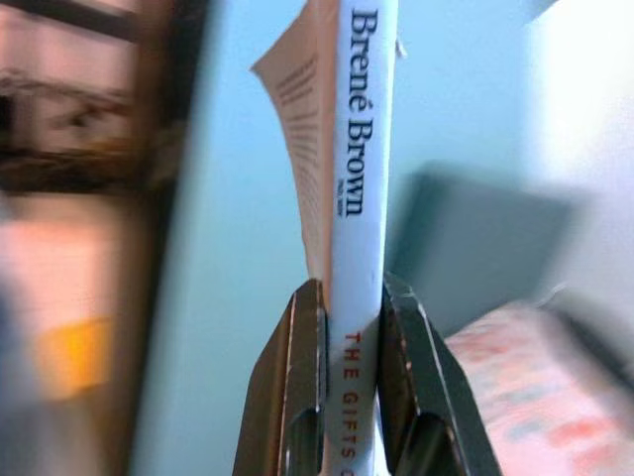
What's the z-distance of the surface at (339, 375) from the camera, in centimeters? About 8.6 centimeters from the camera.
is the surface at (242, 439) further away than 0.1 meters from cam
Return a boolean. false
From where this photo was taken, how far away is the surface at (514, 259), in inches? The depth is 36.6 inches.
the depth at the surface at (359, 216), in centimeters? It's about 8.0 centimeters away.
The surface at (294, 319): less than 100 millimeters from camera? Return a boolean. true
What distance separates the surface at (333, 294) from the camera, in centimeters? Around 8.3 centimeters.
